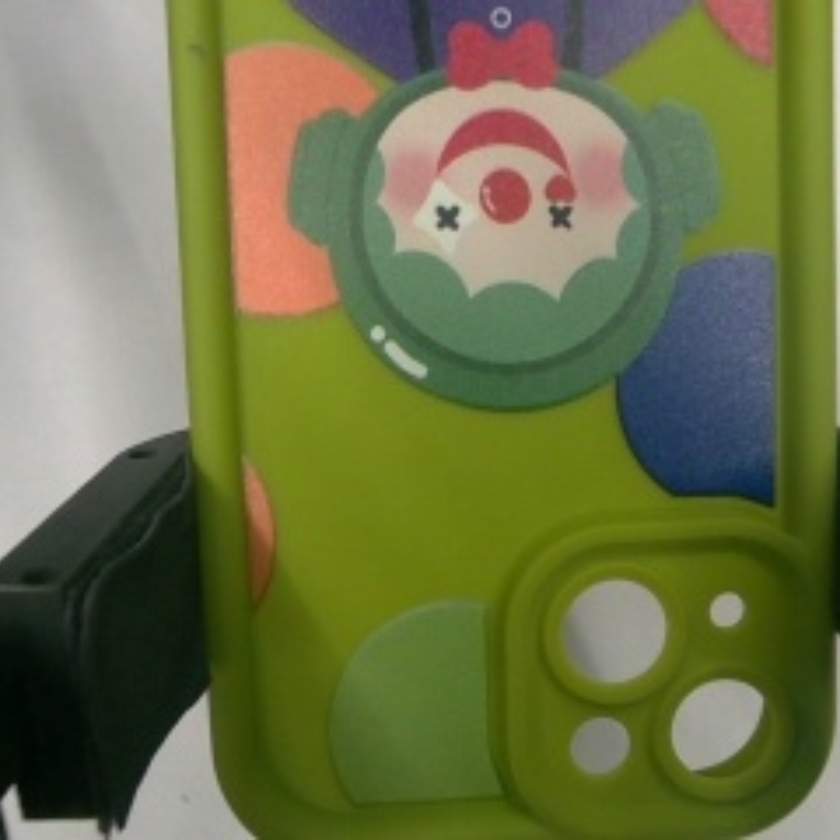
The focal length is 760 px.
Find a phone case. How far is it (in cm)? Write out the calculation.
Position in the image: (505, 183)
Endpoints: (194, 418), (831, 418)
Size in the image = 831 - 194 = 637 px
Actual size: about 6.9 cm
Depth = focal length * actual size / size in the image = 760 * 6.9 / 637 = 8.2 cm
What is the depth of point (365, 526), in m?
0.083
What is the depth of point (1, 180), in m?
0.179
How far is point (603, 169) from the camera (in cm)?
7.9
